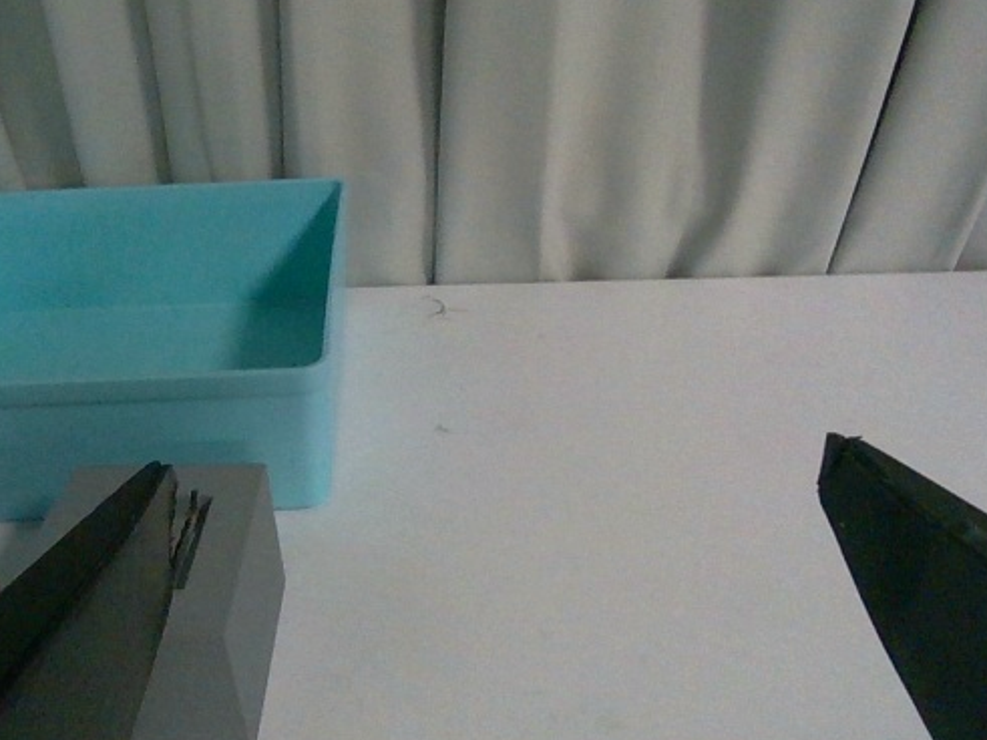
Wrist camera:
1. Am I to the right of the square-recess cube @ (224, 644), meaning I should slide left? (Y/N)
Y
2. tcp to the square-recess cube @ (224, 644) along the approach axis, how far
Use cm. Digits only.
10.8
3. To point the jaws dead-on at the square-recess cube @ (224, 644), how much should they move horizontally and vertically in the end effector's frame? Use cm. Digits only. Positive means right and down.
[-7.3, 18.4]
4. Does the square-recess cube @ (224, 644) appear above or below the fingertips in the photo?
below
